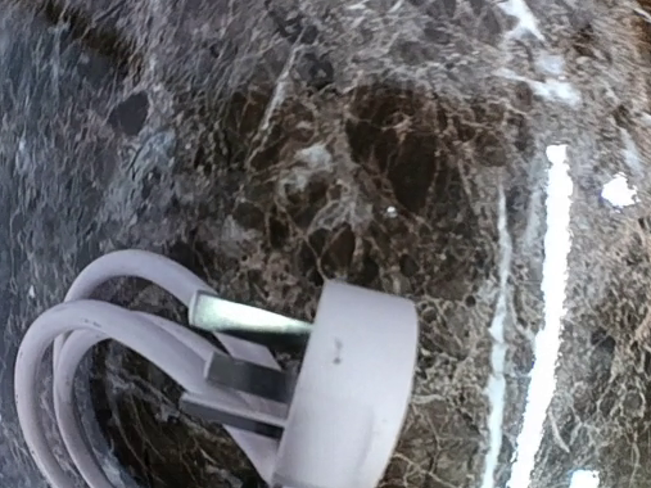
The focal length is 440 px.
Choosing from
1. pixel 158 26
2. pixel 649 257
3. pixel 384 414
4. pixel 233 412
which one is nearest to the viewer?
pixel 384 414

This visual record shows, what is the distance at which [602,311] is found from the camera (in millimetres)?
115

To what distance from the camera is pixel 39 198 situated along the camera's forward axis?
145 mm

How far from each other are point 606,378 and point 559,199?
57 millimetres

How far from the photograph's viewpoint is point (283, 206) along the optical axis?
5.14 inches

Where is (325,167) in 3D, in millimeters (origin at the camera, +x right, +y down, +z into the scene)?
(0, -22, 129)

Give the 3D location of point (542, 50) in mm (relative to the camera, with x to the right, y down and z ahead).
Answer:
(69, -61, 119)

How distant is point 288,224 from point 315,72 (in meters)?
0.05

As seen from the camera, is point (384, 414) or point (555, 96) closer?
point (384, 414)

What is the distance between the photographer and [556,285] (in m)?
0.12

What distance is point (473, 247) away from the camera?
0.12 metres

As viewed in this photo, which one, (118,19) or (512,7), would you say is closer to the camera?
(512,7)

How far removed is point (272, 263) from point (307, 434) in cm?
7.4

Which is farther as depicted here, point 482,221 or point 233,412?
point 482,221

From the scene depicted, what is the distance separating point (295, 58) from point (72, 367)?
12.1cm

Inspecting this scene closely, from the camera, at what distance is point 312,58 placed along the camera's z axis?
13.0 centimetres

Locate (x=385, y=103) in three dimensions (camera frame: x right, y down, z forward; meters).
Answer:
(0.018, -0.042, 0.127)

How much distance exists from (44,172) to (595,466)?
224 mm

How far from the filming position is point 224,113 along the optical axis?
0.440 ft

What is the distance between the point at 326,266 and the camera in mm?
128

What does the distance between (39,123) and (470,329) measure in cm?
17.4

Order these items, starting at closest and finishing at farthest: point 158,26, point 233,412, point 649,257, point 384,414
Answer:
point 384,414
point 233,412
point 649,257
point 158,26

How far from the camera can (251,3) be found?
13.4 centimetres
